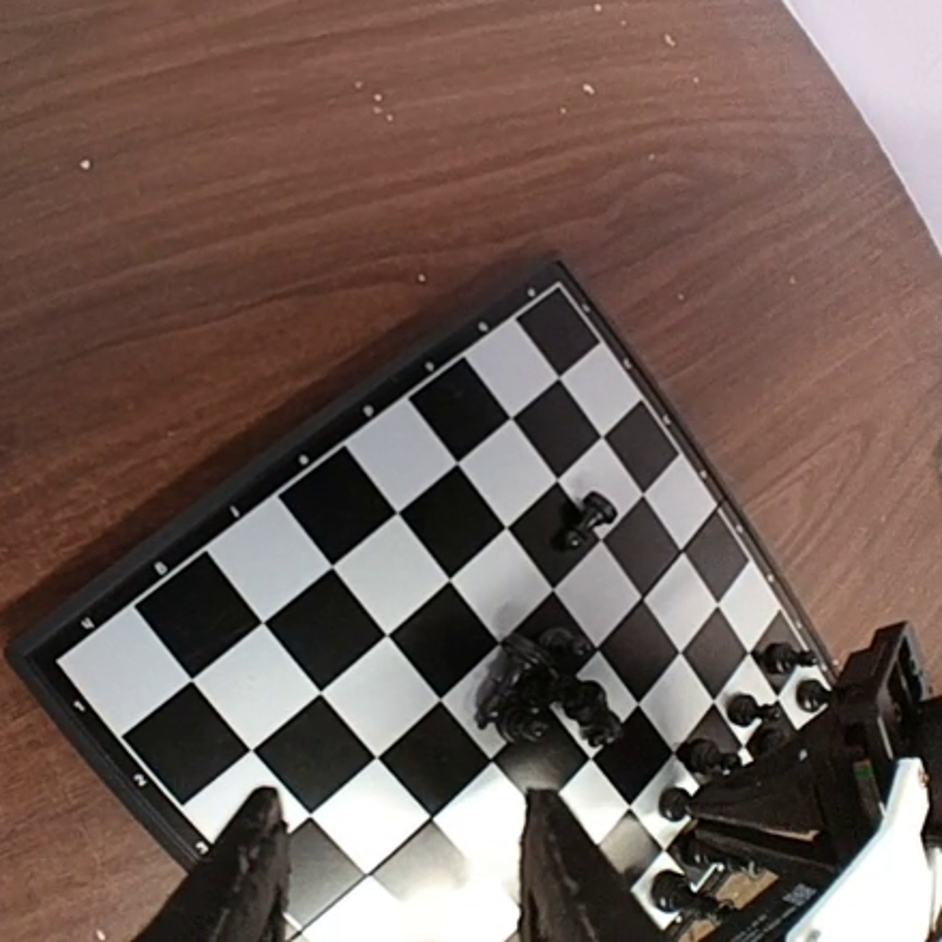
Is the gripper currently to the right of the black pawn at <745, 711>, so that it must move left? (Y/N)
N.
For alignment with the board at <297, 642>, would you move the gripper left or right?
Left.
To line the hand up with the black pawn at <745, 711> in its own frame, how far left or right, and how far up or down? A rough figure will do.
Right: 16 cm and down: 15 cm.
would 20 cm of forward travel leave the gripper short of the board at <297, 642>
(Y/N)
N.
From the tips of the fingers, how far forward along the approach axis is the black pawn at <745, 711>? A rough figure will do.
Roughly 16 cm.
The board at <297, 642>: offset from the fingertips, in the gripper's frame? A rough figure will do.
Left: 4 cm, down: 7 cm and forward: 13 cm.
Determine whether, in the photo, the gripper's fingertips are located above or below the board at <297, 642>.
Below.
